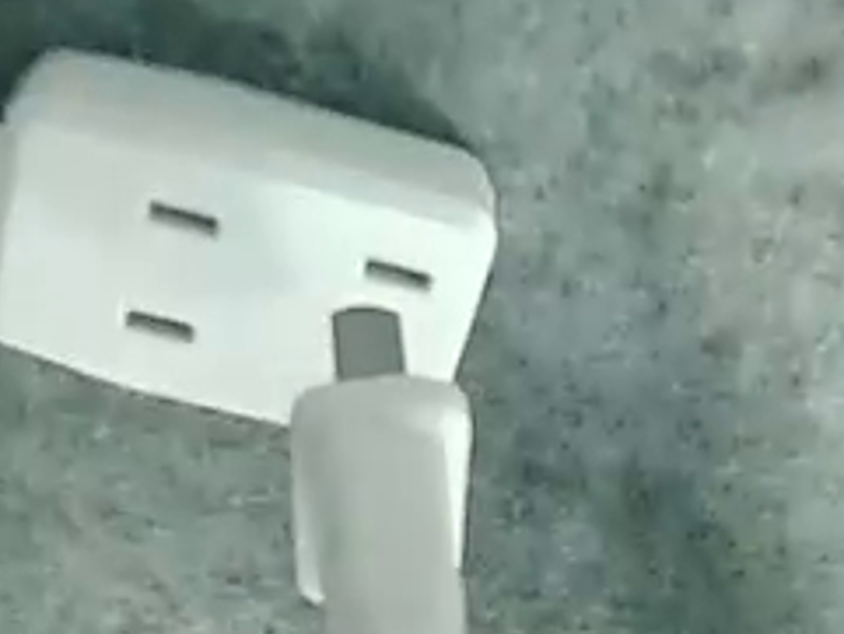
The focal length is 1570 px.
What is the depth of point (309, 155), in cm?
15.5
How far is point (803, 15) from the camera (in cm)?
16.6
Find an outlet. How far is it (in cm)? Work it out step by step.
Location: (180, 225)
Opposite edges: (157, 392), (243, 89)
Span in the image = √((243 − 157)² + (392 − 89)²) = 315 px
Actual span ≈ 3.2 cm
Depth = focal length × actual span ÷ span in the image = 1570 × 3.2 ÷ 315 = 15.9 cm
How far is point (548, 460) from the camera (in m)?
0.19
